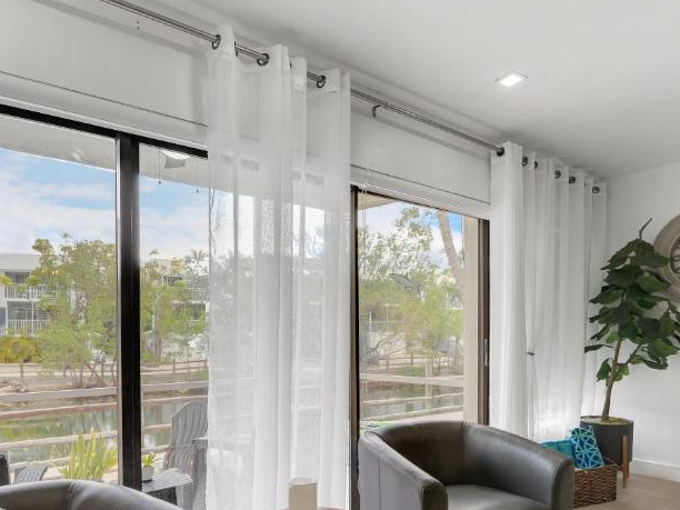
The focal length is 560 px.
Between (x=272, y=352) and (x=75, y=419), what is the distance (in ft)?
2.81

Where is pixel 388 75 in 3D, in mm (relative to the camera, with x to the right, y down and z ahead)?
(249, -940, 3039)

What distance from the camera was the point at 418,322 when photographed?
3.61 metres

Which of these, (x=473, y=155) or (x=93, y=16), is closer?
(x=93, y=16)

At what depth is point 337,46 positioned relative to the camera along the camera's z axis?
8.94 feet

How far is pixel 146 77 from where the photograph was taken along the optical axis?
2.31 meters

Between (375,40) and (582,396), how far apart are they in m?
3.44

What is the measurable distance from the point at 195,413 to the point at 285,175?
1168 mm

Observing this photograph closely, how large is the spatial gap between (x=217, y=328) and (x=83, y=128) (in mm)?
971

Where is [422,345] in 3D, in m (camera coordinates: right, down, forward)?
(0.54, 0.60, 3.63)

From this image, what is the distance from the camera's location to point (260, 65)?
2.60m

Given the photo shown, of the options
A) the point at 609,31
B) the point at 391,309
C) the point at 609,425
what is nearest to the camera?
the point at 609,31

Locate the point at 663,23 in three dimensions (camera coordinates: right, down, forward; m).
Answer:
(1.41, -1.00, 2.58)

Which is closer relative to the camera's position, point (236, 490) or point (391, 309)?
point (236, 490)

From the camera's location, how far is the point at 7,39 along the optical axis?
1950 mm

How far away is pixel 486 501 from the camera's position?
2.32 metres

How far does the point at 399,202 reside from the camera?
11.8 ft

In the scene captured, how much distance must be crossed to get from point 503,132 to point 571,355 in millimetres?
1851

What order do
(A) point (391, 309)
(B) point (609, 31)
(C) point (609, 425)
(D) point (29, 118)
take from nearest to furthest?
(D) point (29, 118) < (B) point (609, 31) < (A) point (391, 309) < (C) point (609, 425)

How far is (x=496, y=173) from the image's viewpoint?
4.04 meters

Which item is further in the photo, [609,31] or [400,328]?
[400,328]

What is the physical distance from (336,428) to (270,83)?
1678mm

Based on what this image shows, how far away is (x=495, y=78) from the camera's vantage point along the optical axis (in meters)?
3.11
